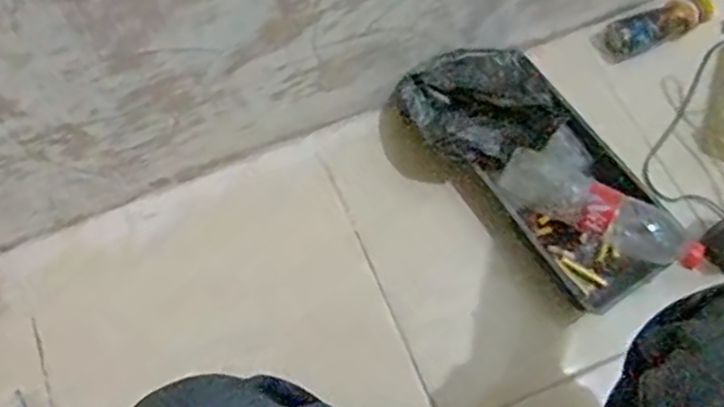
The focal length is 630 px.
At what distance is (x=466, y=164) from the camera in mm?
772

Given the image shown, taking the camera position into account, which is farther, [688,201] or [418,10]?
[688,201]

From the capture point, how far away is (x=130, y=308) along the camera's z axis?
79.4 centimetres

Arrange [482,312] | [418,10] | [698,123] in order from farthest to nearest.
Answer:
1. [698,123]
2. [482,312]
3. [418,10]

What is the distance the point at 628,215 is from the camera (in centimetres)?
72.9

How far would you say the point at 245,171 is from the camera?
82.2 cm

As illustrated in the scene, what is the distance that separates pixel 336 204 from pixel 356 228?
40 millimetres

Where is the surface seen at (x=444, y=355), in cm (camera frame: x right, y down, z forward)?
(9.7, 17.8, 76.6)

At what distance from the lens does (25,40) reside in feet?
1.665

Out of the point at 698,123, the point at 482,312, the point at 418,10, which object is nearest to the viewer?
the point at 418,10

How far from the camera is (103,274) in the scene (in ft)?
2.626

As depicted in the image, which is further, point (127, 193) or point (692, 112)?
point (692, 112)

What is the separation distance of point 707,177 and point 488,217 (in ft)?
0.992

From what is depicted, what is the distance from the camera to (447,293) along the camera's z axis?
787mm

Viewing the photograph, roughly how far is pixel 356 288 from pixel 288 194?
0.492 ft

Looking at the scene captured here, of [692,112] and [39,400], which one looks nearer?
[39,400]

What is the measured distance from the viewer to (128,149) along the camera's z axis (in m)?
0.724

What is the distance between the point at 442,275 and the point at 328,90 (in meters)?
0.273

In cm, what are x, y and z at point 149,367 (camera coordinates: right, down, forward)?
(-25.9, 19.8, 77.0)

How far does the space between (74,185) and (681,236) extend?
2.315 feet

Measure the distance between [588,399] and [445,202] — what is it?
0.278 m

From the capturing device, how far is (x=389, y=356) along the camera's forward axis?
2.506 ft

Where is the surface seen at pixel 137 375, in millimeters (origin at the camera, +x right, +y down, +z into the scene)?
(-272, 206, 768)
